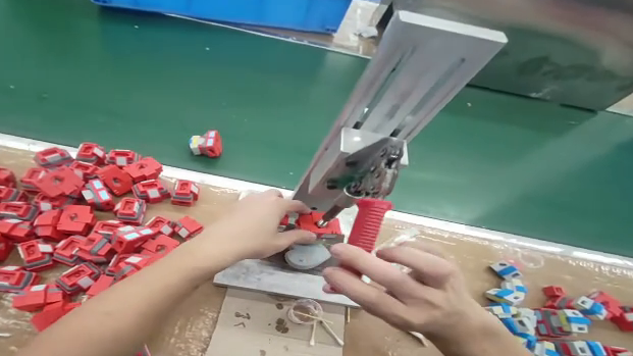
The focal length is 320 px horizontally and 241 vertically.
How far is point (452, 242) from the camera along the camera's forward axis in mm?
534

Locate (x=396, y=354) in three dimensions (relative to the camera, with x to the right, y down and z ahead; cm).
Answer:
(10.2, 28.5, 36.4)

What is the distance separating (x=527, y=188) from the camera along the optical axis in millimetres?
1349

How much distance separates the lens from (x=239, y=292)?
35.6 centimetres

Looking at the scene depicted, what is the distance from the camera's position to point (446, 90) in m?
0.29

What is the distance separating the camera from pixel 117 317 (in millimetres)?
184

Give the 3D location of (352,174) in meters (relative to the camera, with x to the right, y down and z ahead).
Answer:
(0.028, -0.002, 0.307)

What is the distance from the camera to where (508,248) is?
0.57m

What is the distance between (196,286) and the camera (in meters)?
0.23

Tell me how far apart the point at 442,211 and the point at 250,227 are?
4.001 feet

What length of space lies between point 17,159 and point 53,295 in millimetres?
304

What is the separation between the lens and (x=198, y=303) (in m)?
0.33

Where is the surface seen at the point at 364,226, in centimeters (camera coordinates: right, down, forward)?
(3.2, 4.6, 23.1)

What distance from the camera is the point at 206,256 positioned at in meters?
0.24

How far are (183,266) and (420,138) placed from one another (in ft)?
3.32

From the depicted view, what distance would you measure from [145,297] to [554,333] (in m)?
0.54
